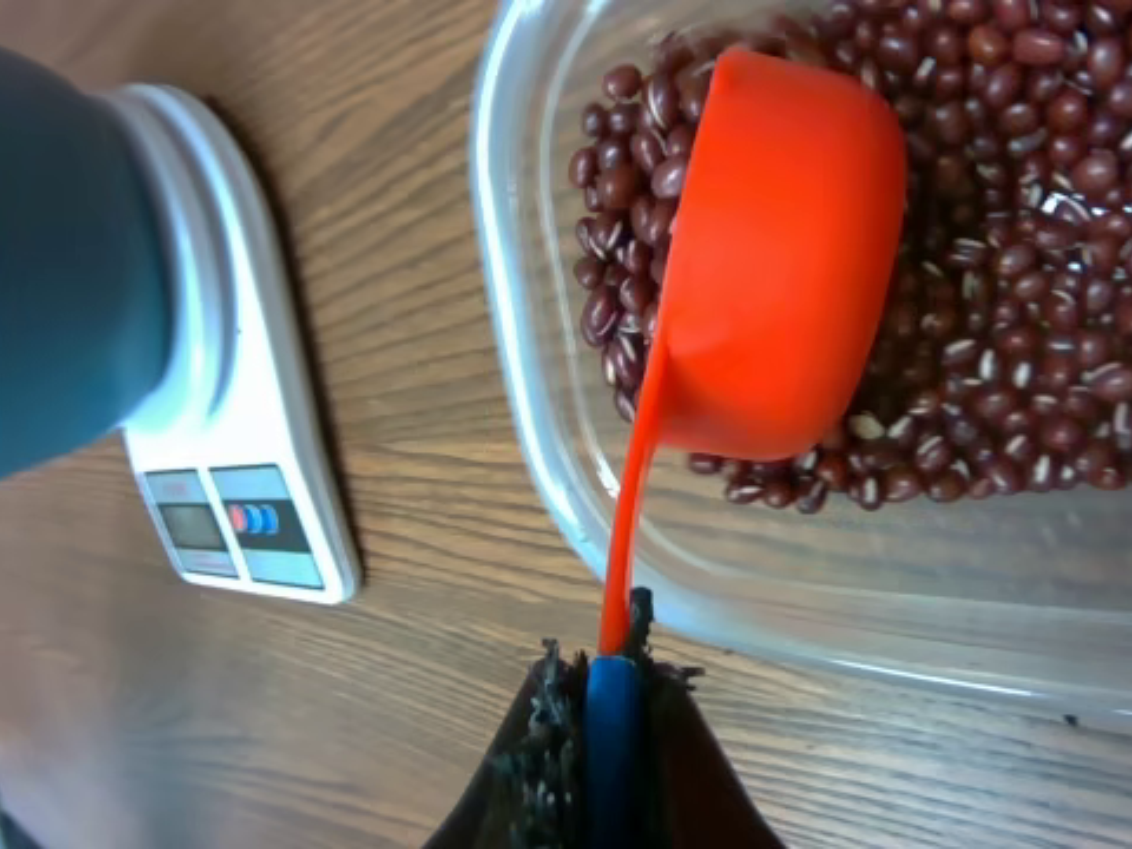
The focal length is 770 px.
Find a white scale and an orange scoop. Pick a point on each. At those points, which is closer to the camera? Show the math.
White scale: pixel (222, 428), depth: about 31.2 cm
Orange scoop: pixel (793, 192), depth: about 10.6 cm
Comparison: 10.6 < 31.2
Answer: orange scoop
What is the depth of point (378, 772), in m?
0.341
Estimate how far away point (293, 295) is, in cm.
30.4
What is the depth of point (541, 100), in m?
0.124
